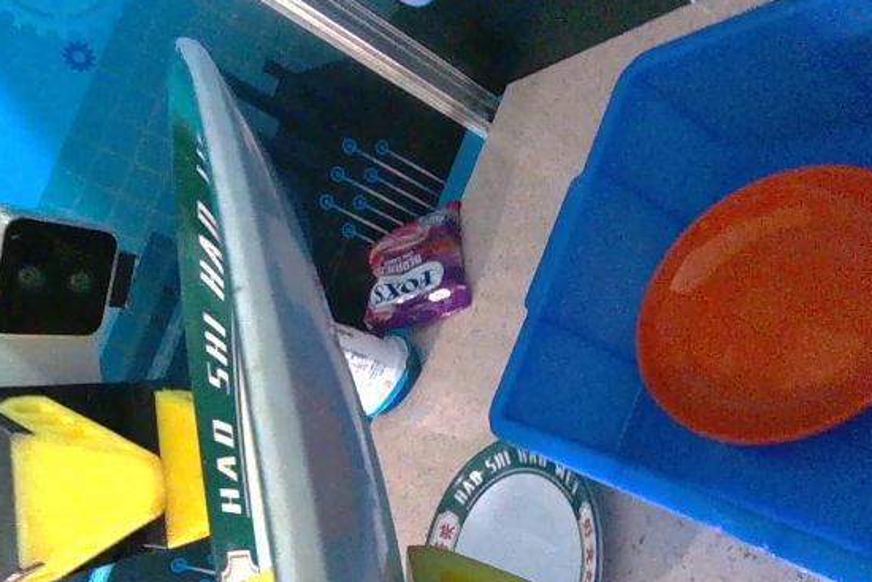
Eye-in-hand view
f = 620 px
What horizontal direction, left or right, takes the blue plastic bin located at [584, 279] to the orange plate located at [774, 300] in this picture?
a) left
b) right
b)

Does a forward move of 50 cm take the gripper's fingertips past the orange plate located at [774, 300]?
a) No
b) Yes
b)

